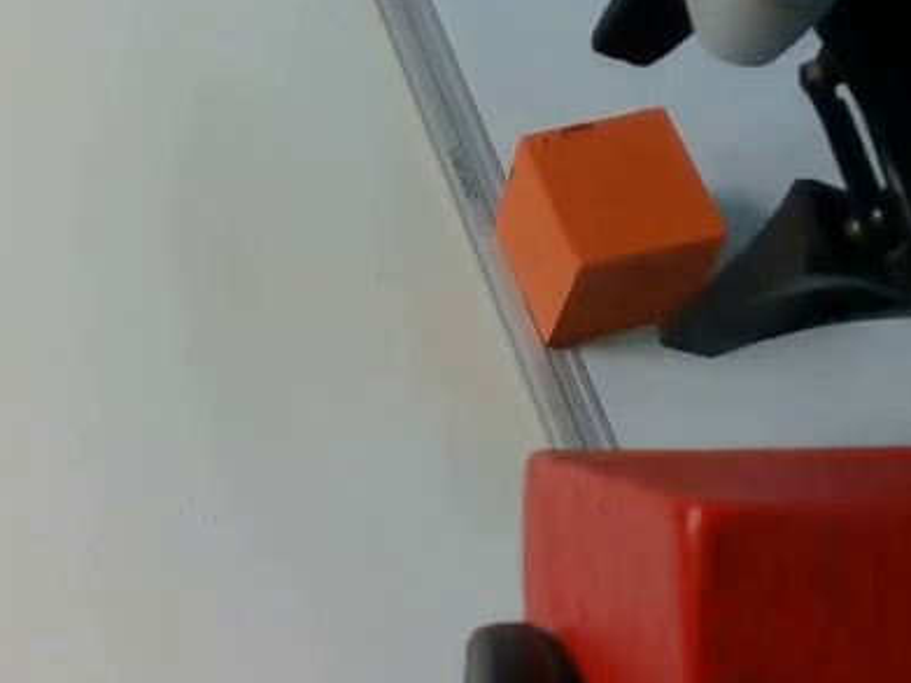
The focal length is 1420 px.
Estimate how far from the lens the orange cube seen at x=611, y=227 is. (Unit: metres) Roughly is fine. 0.42 metres.
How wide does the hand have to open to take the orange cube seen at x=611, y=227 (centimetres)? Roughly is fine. 7 centimetres.
